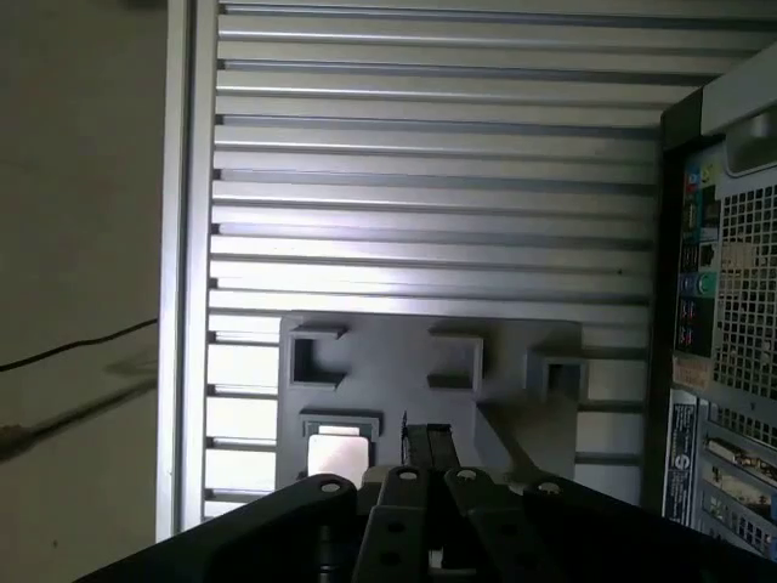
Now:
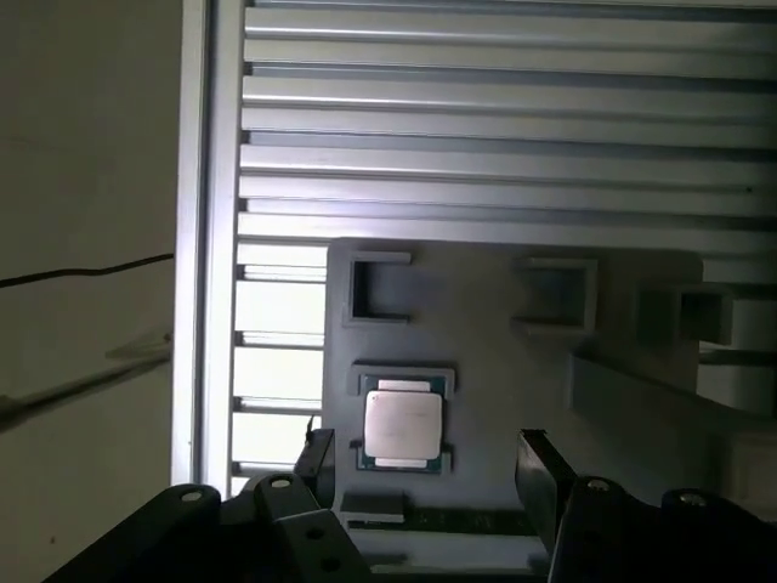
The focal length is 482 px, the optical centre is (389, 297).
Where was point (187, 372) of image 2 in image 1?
[169, 417]
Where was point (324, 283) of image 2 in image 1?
[278, 347]
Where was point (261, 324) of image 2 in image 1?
[229, 378]
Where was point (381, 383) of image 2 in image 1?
[321, 428]
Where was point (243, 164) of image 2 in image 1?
[213, 251]
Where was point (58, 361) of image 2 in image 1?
[61, 375]
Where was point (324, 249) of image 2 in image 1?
[278, 319]
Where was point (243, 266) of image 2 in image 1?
[214, 332]
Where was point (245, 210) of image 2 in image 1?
[215, 287]
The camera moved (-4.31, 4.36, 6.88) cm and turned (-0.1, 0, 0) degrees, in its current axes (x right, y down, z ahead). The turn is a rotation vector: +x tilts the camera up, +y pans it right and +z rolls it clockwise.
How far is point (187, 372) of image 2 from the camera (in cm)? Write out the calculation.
Match in image 1: (169, 417)
Lens distortion: small
Without the rotation = (169, 417) rotated by (0.1, 0, 0) degrees = (169, 416)
Shift in y = 416 - 372 = 44 px
Pixels from centre = 416 - 297 = 119 px
Depth = (focal length * move down - pixels from centre * move ahead) / shift = (482 * 4.36 - 119 * 6.88) / 44 = (2101.52 - 818.72) / 44 = 1282.8 / 44 = 29.2 cm
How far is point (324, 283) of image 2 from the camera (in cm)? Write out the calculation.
Match in image 1: (278, 347)
Lens distortion: small
Without the rotation = (278, 347) rotated by (0.1, 0, 0) degrees = (278, 346)
Shift in y = 346 - 283 = 63 px
Pixels from centre = 346 - 297 = 49 px
Depth = (focal length * move down - pixels from centre * move ahead) / shift = (482 * 4.36 - 49 * 6.88) / 63 = (2101.52 - 337.12) / 63 = 1764.4 / 63 = 28.0 cm
